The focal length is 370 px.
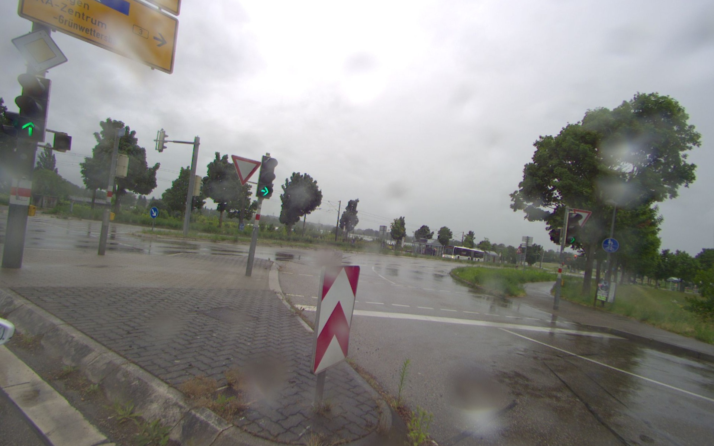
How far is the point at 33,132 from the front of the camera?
6607 mm

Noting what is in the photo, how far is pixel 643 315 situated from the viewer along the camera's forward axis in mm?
13197

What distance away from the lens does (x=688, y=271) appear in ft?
258

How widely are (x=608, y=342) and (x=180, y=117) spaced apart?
11.3 meters

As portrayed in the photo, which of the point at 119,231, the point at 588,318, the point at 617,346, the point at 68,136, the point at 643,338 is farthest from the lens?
the point at 119,231

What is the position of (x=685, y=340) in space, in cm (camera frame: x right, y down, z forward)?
(876, 277, 984)

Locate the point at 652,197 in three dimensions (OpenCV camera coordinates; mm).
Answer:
(12857, -1492, 16059)

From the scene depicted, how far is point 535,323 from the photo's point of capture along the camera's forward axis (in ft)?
32.8

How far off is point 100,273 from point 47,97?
334cm

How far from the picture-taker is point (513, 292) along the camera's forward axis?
15.9 metres

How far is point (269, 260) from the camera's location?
14.4 meters

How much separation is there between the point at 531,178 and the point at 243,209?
41.0 metres

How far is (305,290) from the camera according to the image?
9.67 m

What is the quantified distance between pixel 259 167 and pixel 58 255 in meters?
5.40

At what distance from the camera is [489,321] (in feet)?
29.9

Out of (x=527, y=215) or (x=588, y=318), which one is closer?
(x=588, y=318)

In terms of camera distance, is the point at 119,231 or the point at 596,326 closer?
the point at 596,326

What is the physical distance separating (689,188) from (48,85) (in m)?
22.7

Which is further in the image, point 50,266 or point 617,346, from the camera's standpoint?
point 617,346

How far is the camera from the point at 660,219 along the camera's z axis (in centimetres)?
2382

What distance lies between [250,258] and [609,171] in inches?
607

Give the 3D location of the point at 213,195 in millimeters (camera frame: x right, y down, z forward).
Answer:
(-16784, -4163, 42442)

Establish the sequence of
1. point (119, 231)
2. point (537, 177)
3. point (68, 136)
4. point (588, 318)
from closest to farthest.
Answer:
point (68, 136) < point (588, 318) < point (537, 177) < point (119, 231)
